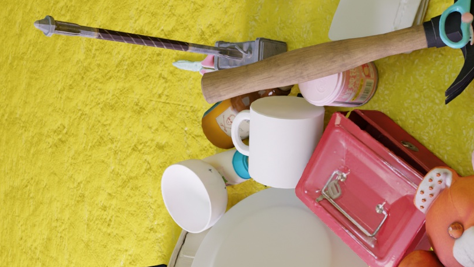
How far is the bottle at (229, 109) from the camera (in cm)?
74.5
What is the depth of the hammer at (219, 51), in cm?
65.9
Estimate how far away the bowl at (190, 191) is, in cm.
76.6
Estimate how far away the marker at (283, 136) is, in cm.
73.5
